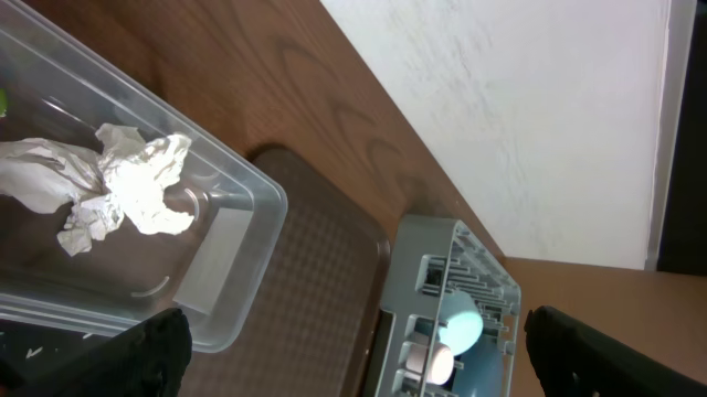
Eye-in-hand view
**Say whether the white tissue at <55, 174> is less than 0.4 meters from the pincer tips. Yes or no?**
yes

